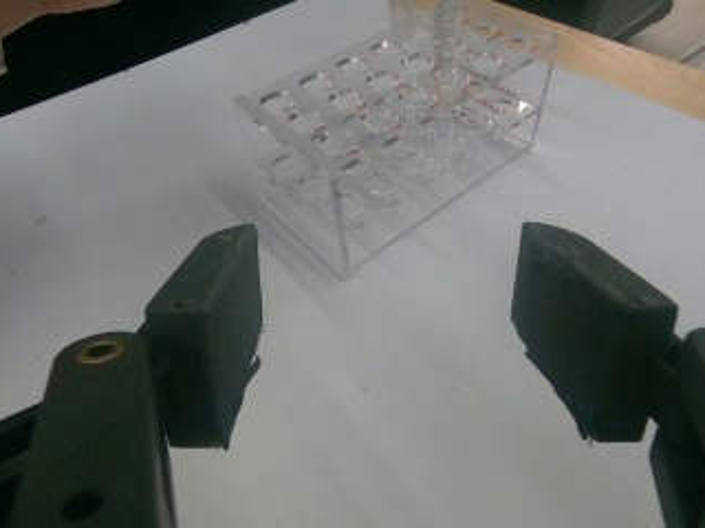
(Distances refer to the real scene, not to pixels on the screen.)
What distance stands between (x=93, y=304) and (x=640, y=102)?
0.368 metres

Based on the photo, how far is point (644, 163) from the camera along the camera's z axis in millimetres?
286

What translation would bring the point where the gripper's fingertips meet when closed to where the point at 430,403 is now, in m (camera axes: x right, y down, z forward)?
(0.024, 0.051, 0.090)

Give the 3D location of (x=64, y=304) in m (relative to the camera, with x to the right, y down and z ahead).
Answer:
(-0.153, 0.022, 0.252)

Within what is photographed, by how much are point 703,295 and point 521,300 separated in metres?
0.177

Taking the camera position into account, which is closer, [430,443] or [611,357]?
[611,357]

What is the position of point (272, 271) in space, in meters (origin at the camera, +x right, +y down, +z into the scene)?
(-0.043, 0.004, 0.257)

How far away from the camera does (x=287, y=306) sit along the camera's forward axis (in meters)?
0.241

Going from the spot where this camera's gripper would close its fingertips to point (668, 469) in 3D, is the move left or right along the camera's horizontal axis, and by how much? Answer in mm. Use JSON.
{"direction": "right", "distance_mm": 38}

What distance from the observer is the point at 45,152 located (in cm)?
34.2

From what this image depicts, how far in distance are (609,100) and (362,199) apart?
0.217 metres

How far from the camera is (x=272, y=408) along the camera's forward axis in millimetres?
207

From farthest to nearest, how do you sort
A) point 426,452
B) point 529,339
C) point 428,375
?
point 428,375 > point 426,452 > point 529,339

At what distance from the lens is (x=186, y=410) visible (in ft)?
0.256

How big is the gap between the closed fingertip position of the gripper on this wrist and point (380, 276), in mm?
136

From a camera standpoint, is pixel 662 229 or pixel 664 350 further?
pixel 662 229

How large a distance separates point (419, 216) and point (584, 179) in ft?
0.339

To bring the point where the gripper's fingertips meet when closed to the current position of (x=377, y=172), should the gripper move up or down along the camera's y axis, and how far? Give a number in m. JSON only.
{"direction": "up", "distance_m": 0.051}

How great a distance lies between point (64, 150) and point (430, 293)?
0.930 feet

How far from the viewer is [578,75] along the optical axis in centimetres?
35.5

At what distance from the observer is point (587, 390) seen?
0.271 ft

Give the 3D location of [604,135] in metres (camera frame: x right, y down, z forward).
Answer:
(0.163, -0.083, 0.307)

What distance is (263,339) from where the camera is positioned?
0.752ft

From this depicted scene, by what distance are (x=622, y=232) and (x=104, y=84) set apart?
0.405 meters

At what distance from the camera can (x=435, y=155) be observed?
24.8cm

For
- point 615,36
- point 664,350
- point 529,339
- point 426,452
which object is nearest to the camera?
point 664,350
